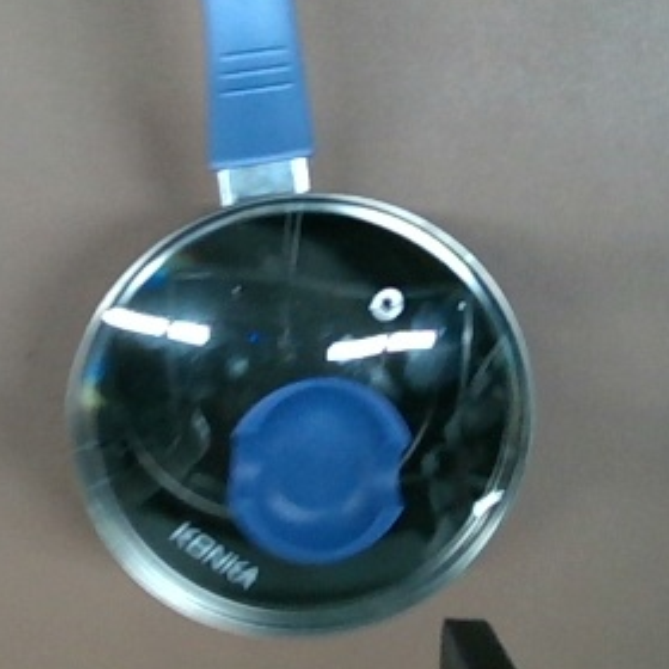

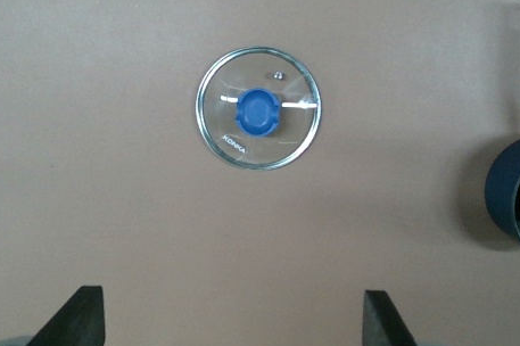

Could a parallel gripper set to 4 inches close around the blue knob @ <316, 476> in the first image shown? Yes.
